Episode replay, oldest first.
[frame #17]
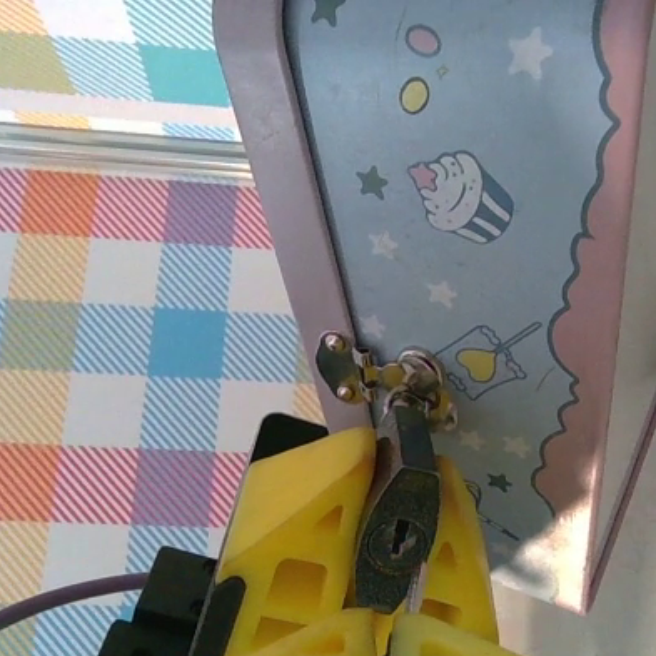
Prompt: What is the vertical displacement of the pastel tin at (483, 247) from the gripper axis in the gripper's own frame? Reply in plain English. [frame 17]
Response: 4.4 centimetres up.

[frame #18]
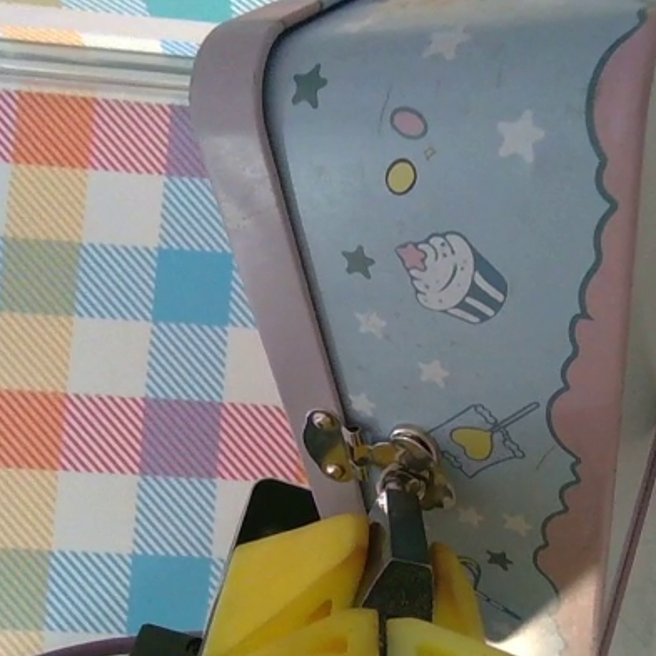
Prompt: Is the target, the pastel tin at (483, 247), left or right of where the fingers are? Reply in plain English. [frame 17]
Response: It's right for the pastel tin at (483, 247).

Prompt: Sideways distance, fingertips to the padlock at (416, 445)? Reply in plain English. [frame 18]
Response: 0.7 centimetres to the right, more or less.

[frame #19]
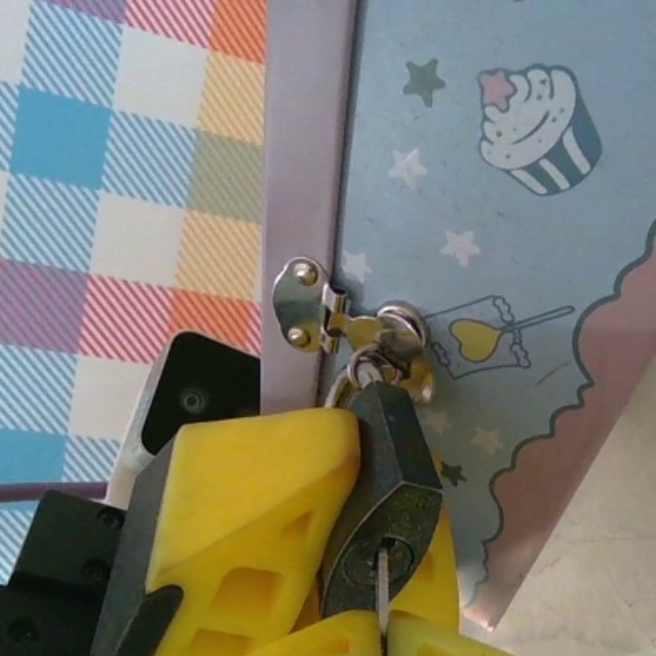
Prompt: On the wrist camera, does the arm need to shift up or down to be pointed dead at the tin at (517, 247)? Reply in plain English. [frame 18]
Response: It's up.

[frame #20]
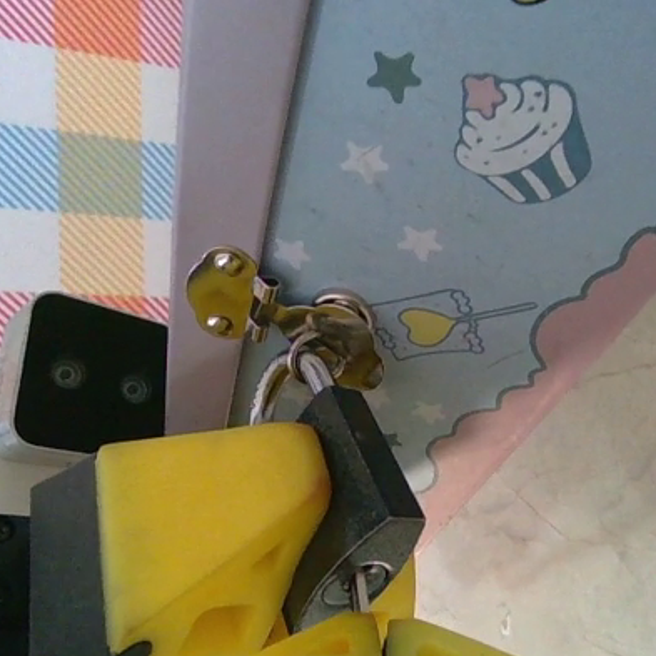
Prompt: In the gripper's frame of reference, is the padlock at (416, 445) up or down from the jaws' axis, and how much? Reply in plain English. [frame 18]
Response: Move 0.4 centimetres up.

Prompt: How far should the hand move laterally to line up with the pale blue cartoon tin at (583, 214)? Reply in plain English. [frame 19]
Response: Should be 2.9 centimetres to the right.

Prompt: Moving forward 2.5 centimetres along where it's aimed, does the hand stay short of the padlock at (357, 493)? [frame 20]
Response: nope

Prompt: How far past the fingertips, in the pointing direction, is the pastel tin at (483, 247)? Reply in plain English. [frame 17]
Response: Roughly 5.3 centimetres ahead of the tips.

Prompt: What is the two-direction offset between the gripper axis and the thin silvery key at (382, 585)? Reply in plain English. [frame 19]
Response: Just 0.0 centimetres to the left and 0.5 centimetres up.

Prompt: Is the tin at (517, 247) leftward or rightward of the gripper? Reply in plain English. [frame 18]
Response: For the tin at (517, 247), it's right.

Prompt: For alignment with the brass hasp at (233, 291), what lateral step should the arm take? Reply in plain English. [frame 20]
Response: 2.6 centimetres to the left.

